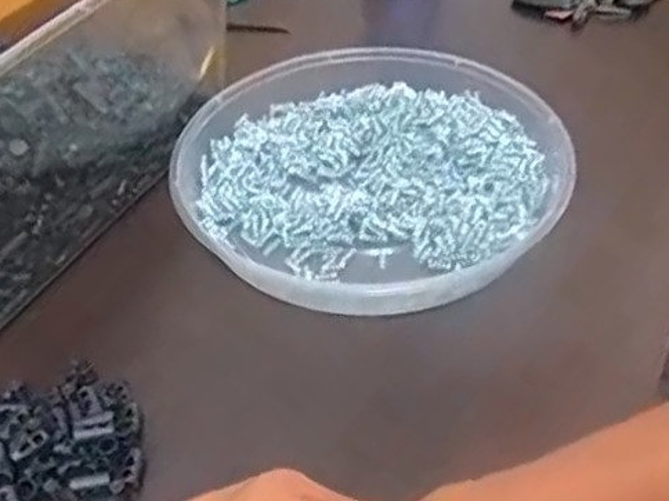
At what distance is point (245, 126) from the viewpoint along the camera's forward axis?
1.822 feet

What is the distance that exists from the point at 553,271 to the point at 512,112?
262 millimetres

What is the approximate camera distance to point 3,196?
40.7 cm

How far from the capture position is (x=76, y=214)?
0.47m

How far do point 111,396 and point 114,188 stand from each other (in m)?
0.15

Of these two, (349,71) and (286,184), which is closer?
(286,184)

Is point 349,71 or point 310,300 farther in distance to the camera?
point 349,71

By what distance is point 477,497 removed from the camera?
0.986 feet

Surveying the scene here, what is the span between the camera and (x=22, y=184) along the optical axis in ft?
1.37

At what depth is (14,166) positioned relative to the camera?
408mm

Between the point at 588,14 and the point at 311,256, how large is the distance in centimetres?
34.6

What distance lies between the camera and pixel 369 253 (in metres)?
0.47

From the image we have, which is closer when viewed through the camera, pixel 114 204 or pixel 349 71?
pixel 114 204

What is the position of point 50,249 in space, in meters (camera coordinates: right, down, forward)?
(-0.164, -0.001, 0.461)

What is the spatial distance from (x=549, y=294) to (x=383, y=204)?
32.0cm

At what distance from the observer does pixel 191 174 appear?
19.93 inches

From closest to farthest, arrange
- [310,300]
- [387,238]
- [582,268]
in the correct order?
[310,300] → [387,238] → [582,268]

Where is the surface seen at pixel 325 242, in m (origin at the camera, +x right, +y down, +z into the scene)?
(-0.005, -0.005, 0.479)

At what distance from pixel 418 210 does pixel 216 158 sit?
13.8 centimetres

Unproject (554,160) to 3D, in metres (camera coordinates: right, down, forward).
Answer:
(0.134, -0.054, 0.494)

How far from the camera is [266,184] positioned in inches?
20.32

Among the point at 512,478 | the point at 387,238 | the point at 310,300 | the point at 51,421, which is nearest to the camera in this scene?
the point at 512,478
